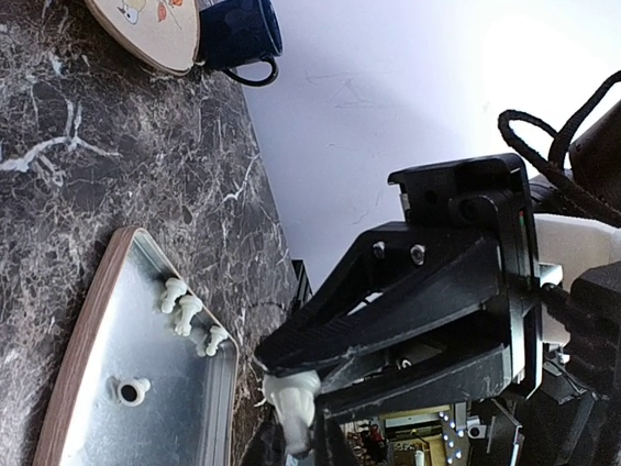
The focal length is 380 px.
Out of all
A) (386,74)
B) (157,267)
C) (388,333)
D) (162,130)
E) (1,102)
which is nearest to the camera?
(388,333)

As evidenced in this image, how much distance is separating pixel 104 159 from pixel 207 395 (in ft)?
0.638

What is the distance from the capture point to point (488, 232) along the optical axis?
0.112m

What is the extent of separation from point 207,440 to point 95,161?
8.65 inches

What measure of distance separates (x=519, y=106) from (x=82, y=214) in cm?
67.2

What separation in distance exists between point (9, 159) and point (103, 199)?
73mm

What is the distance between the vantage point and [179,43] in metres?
0.299

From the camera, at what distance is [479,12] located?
1.717 ft

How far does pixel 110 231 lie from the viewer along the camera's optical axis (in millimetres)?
206

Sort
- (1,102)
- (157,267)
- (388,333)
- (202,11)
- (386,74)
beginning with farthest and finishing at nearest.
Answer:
(386,74), (202,11), (157,267), (1,102), (388,333)

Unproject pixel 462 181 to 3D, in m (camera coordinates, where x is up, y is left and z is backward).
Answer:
(0.019, -0.056, -0.130)

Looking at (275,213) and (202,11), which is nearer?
(202,11)

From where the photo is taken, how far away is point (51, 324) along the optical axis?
146 millimetres

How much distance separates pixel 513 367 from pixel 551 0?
0.694 m

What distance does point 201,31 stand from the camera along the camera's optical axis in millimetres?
376

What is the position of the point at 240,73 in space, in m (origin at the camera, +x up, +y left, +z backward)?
(0.250, 0.108, -0.546)

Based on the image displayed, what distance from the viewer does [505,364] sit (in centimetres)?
11.4

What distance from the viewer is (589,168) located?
140mm

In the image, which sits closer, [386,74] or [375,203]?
[386,74]

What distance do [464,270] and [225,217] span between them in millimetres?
320

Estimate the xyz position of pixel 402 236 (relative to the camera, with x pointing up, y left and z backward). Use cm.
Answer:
(-0.1, -3.5, -14.1)

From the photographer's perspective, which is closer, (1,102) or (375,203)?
(1,102)

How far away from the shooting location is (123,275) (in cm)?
20.9
